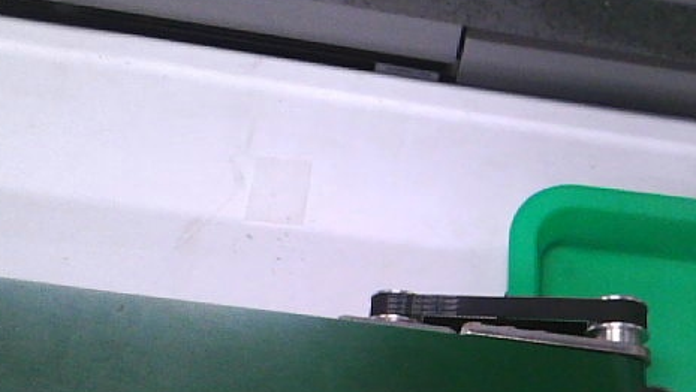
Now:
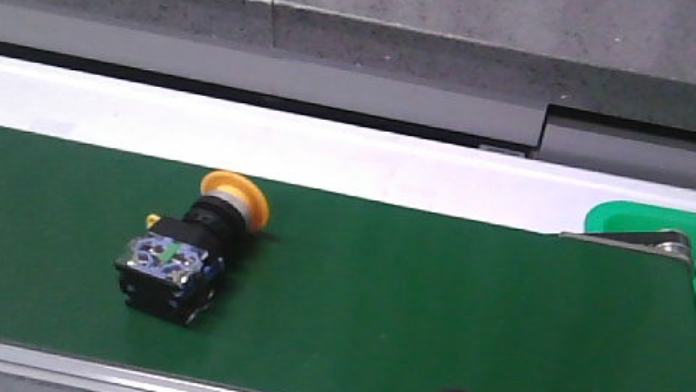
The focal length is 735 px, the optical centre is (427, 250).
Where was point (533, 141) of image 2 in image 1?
[450, 57]
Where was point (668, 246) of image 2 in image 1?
[616, 328]
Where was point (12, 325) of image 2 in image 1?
out of view
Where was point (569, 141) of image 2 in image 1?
[496, 58]
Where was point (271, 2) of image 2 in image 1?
out of view
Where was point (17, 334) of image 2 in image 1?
out of view
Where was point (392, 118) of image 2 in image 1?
[246, 35]
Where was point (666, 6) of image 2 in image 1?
out of view
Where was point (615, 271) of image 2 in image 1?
[539, 391]
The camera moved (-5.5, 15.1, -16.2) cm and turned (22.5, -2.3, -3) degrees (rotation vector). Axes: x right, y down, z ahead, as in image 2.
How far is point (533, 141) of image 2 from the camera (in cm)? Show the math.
In image 1: (450, 57)
Lens distortion: small
Without the rotation = (450, 57) rotated by (-22.5, 2.3, 3) degrees = (481, 353)
Disparity in y = 353 - 141 = 212 px
Pixels from centre = 353 - 250 = 103 px
Depth = (focal length · move down - pixels from centre · move ahead) / disparity = (735 · 15.1 - 103 · (-16.2)) / 212 = (11098.5 - (-1668.6)) / 212 = 12767.1 / 212 = 60.2 cm
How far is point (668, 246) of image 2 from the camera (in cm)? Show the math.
In image 1: (616, 328)
Lens distortion: small
Without the rotation = (616, 328) rotated by (-22.5, 2.3, 3) degrees = (663, 666)
Disparity in y = 666 - 246 = 420 px
Pixels from centre = 666 - 250 = 416 px
Depth = (focal length · move down - pixels from centre · move ahead) / disparity = (735 · 15.1 - 416 · (-16.2)) / 420 = (11098.5 - (-6739.2)) / 420 = 17837.7 / 420 = 42.5 cm
